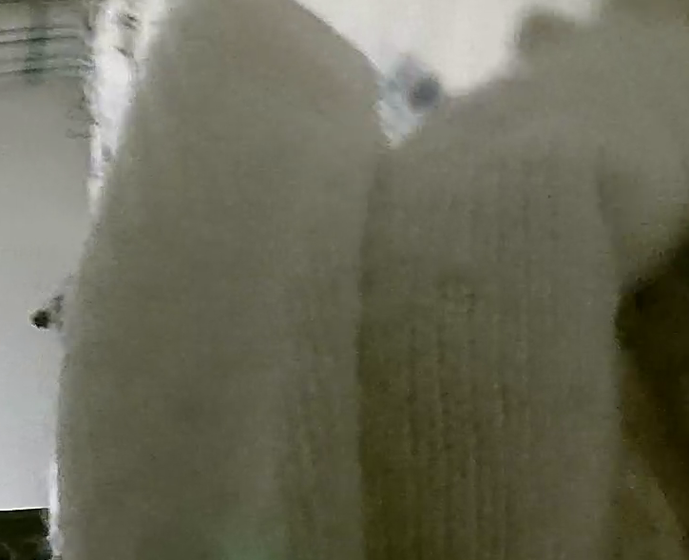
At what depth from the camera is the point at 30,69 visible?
1.80 meters

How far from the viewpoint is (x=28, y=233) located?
6.230 feet

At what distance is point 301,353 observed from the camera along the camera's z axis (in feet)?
0.24

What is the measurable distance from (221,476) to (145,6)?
633 millimetres

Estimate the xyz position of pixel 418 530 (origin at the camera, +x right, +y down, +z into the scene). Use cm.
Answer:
(0.9, 3.0, 6.5)

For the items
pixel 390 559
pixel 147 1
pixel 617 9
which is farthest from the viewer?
pixel 147 1

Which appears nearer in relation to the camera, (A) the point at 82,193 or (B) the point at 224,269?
(B) the point at 224,269

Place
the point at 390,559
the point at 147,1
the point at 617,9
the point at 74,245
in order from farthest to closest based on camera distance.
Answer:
the point at 74,245
the point at 147,1
the point at 617,9
the point at 390,559

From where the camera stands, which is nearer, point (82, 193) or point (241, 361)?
point (241, 361)

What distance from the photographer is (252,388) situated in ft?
0.24

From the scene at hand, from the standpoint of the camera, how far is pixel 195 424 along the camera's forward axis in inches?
2.80

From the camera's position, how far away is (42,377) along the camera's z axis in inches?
70.97

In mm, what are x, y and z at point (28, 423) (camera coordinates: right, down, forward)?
(-1072, 436, 1741)

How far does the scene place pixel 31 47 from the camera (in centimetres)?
173.2

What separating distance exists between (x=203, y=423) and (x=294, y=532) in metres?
0.02

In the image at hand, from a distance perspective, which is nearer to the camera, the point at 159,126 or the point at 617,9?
the point at 159,126

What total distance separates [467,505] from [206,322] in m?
0.04

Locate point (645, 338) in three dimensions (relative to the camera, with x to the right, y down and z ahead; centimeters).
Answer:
(8.8, 1.3, 15.7)

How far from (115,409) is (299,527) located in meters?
0.03

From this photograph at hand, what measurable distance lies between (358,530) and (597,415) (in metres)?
0.04

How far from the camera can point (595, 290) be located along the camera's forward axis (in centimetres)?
7.8

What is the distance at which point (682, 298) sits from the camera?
146 millimetres
